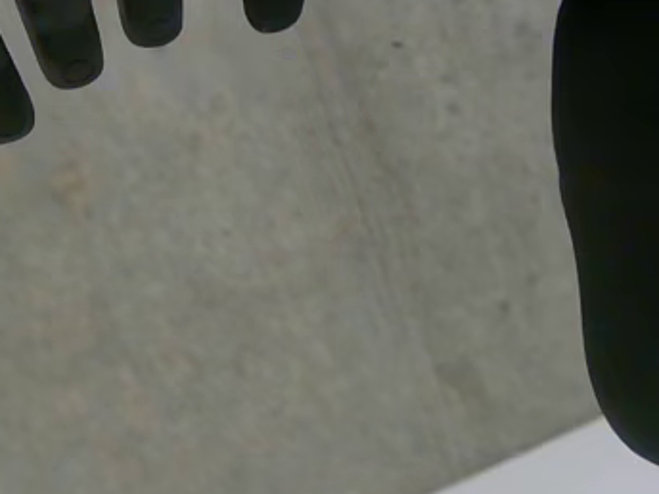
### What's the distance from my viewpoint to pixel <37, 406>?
65.6 cm

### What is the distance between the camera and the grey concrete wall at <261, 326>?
70.3 cm

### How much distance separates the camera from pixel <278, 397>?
70.8 cm

